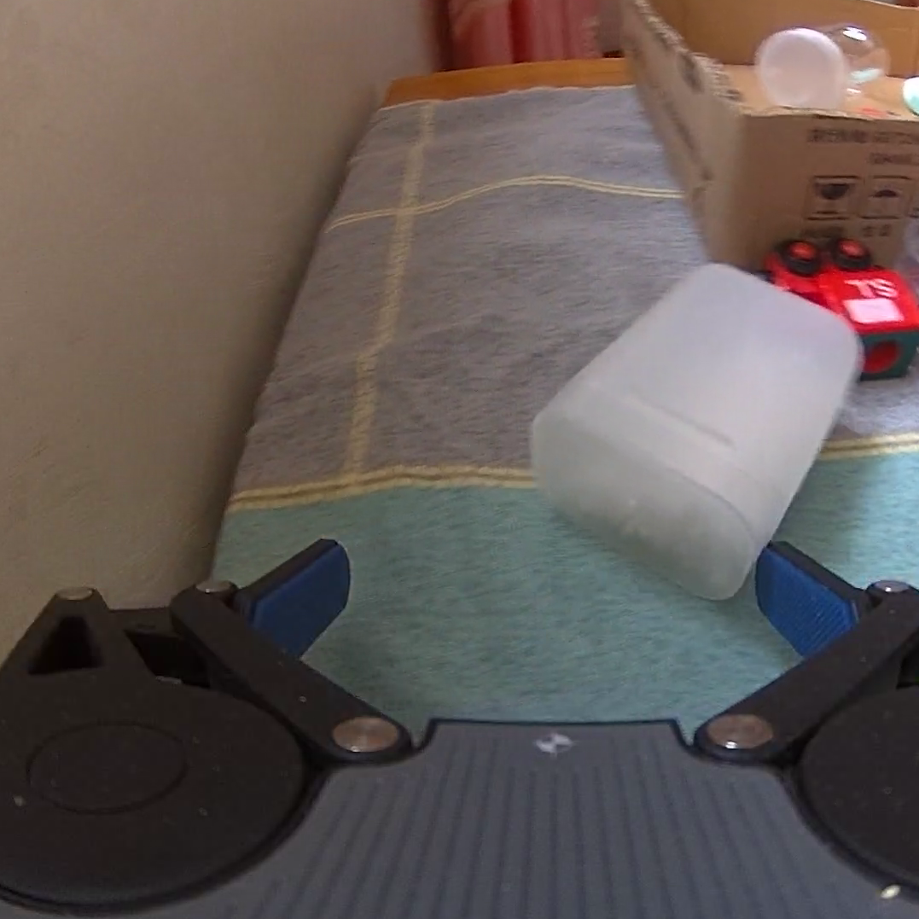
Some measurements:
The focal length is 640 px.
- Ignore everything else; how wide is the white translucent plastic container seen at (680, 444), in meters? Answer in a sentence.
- A grasp on the white translucent plastic container seen at (680, 444) requires a jaw opening of about 0.059 m.
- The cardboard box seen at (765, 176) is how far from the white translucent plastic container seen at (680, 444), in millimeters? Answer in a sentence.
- The distance of the white translucent plastic container seen at (680, 444) from the cardboard box seen at (765, 176) is about 112 mm.
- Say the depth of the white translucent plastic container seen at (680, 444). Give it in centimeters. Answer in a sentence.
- The depth of the white translucent plastic container seen at (680, 444) is 14.2 cm.
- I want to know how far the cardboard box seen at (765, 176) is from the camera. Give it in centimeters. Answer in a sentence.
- The estimated depth of the cardboard box seen at (765, 176) from the camera is 19.9 cm.
